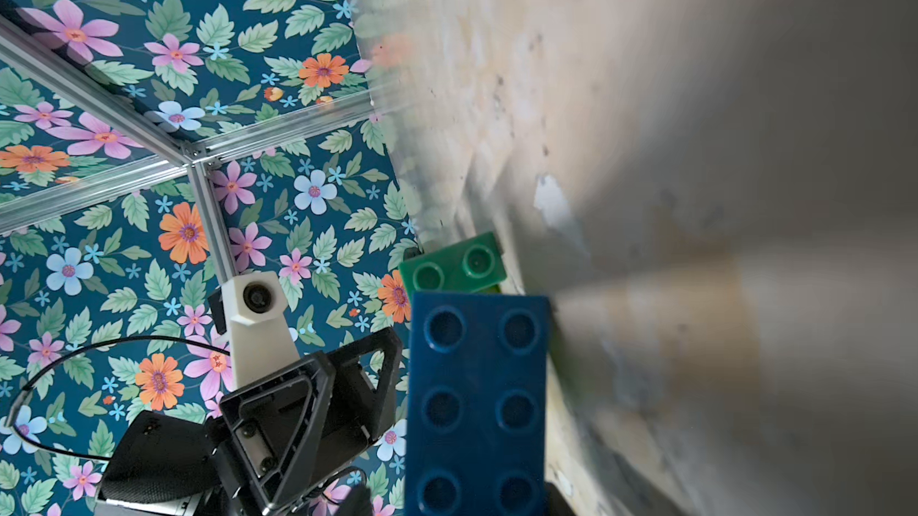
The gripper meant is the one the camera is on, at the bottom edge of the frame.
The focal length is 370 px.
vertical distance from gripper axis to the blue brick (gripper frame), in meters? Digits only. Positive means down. -0.028
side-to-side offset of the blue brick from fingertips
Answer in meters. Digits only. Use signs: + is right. +0.006
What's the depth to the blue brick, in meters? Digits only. 0.079
